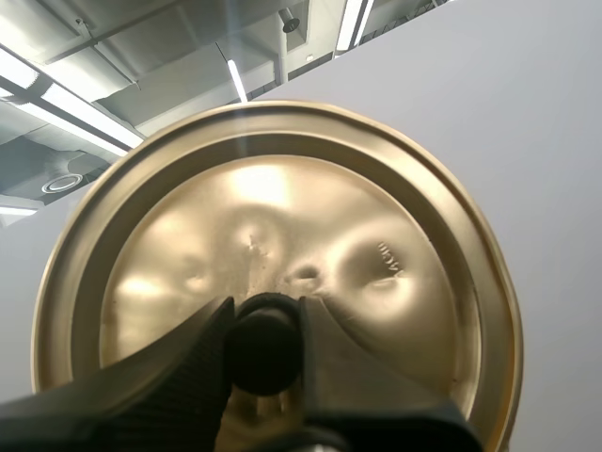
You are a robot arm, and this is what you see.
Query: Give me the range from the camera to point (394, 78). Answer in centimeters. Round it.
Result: Approximately 34 cm
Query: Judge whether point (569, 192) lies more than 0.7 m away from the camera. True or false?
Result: False
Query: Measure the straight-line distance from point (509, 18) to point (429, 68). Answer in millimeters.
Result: Approximately 91 mm
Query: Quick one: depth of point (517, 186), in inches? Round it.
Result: Approximately 13 in
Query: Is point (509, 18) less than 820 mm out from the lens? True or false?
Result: True
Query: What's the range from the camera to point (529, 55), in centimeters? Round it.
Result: Approximately 34 cm
